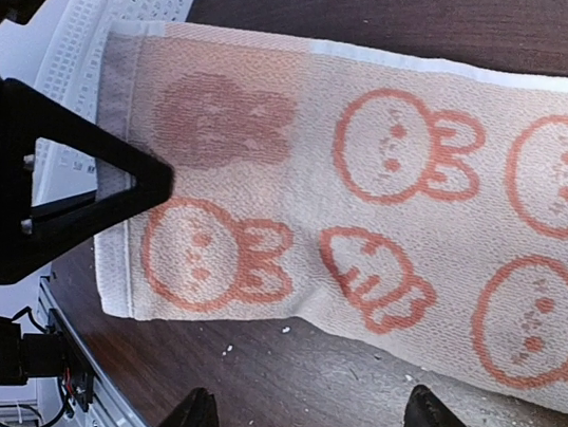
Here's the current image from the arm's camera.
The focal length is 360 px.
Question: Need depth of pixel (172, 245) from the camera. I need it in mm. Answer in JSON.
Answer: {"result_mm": 147}

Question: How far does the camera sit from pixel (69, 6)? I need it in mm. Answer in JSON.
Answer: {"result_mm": 396}

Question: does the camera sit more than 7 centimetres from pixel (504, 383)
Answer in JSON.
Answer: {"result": true}

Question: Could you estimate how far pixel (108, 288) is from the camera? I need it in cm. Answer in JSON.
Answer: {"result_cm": 14.6}

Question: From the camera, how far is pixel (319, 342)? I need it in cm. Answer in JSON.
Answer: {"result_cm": 18.3}

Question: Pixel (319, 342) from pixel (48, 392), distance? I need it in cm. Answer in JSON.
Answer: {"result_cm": 60.8}

